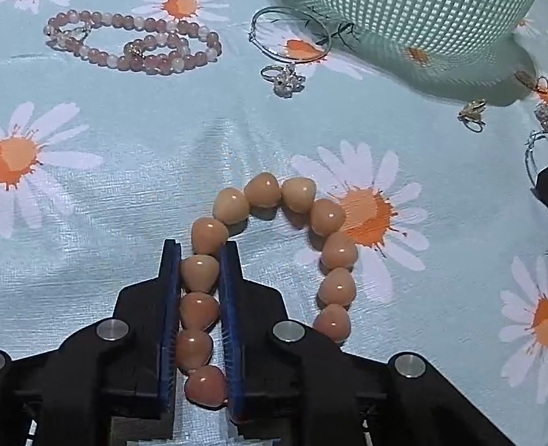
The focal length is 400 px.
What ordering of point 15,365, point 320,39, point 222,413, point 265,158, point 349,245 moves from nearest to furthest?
point 15,365, point 222,413, point 349,245, point 265,158, point 320,39

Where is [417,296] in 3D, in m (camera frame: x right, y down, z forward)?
(0.050, 0.026, 0.130)

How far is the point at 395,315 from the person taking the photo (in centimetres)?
12.6

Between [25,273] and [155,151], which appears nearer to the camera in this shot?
[25,273]

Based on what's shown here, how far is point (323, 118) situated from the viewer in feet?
0.535

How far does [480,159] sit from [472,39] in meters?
0.075

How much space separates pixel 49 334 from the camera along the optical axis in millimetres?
103

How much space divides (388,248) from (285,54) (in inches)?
4.32

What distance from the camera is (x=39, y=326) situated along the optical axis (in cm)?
10.3

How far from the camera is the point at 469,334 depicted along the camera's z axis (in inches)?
5.05

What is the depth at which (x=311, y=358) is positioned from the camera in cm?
7.5

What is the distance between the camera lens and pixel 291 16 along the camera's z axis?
0.678 feet

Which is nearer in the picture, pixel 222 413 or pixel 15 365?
pixel 15 365

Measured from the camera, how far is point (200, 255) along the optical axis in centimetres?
11.5

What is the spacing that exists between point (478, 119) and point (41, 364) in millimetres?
206

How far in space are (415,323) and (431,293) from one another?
13 millimetres

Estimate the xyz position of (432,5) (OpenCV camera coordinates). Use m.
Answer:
(0.084, -0.101, 0.167)
